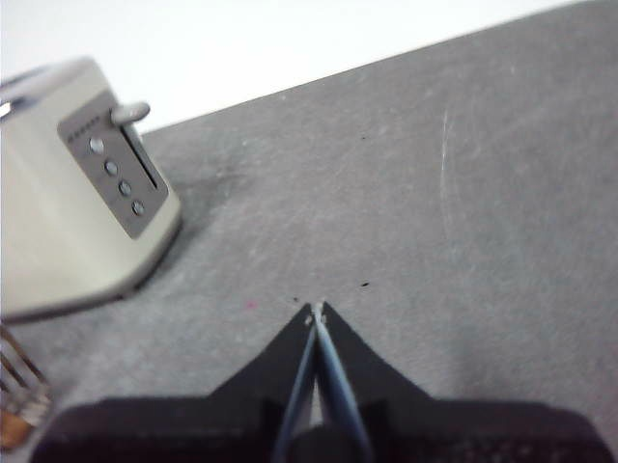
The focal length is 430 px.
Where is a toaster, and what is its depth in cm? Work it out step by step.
Position in the image: (91, 209)
Opposite edges: (89, 59), (91, 304)
Apparent span = √((91 - 89)² + (304 - 59)²) = 245 px
True span ≈ 21.0 cm
Distance from the camera = focal length · true span / apparent span = 430 · 21.0 / 245 = 36.9 cm
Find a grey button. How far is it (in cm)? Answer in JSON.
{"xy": [126, 188], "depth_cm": 37.5}
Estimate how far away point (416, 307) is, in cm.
27.5
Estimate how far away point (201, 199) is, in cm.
50.8
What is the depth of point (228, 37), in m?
0.699
